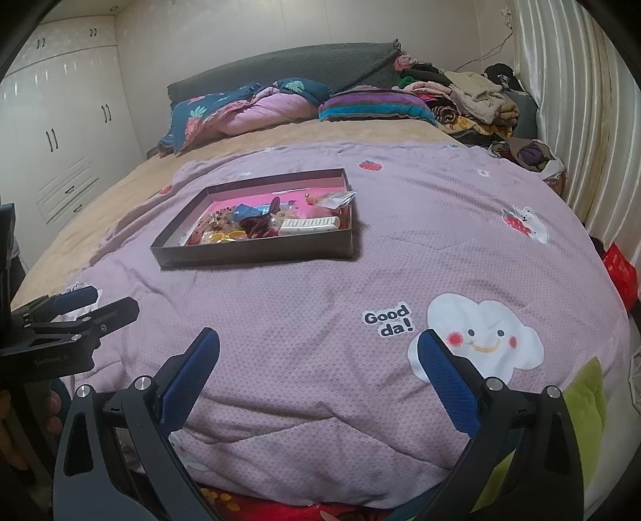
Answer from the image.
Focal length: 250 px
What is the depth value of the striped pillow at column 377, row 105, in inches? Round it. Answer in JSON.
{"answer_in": 42}
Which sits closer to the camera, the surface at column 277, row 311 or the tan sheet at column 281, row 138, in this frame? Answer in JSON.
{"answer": "surface at column 277, row 311"}
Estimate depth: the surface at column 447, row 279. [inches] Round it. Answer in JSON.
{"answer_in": 10}
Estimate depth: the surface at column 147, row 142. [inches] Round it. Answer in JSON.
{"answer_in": 84}
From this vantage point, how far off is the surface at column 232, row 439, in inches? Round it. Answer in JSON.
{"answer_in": 7}
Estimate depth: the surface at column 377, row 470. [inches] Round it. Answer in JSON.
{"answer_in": 6}
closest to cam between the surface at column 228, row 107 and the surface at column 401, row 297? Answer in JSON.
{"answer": "surface at column 401, row 297"}
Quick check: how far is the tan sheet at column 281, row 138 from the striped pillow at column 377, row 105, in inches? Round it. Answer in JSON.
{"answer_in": 22}
